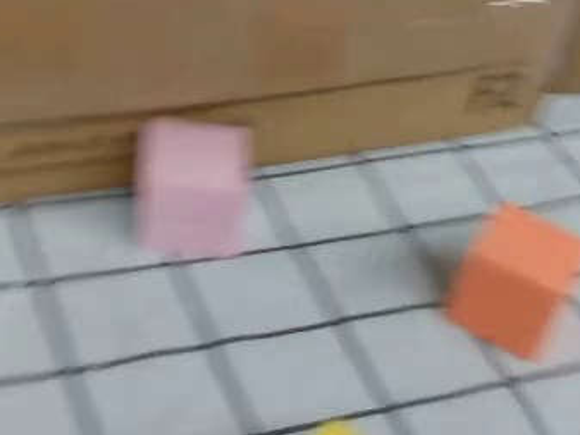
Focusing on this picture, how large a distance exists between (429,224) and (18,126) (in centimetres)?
16.6

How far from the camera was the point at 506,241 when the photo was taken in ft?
1.202

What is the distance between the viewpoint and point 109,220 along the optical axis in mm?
389

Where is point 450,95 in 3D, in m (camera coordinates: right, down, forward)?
(0.068, -0.052, 0.443)

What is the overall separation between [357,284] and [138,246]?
0.270ft

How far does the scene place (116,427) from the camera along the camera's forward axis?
320 mm

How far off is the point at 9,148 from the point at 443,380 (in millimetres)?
171

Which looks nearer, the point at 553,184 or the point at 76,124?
the point at 76,124

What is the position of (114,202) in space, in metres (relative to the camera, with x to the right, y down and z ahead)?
(-0.067, -0.006, 0.397)

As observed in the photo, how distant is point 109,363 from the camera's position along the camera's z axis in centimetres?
33.9

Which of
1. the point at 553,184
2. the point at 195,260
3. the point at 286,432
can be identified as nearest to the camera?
the point at 286,432

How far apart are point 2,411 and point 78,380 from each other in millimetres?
25

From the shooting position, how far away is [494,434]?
1.129ft

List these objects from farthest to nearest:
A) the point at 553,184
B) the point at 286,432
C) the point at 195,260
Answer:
the point at 553,184, the point at 195,260, the point at 286,432

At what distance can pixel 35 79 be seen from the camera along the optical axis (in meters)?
0.347

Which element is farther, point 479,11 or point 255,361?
point 479,11

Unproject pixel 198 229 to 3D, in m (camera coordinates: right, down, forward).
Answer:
(-0.033, 0.004, 0.374)

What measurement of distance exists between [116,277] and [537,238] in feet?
0.495

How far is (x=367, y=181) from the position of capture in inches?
17.13

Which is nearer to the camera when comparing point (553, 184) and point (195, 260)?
point (195, 260)

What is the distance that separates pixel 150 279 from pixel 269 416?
71mm

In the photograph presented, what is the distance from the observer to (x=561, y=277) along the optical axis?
14.05 inches

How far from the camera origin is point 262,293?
1.233ft
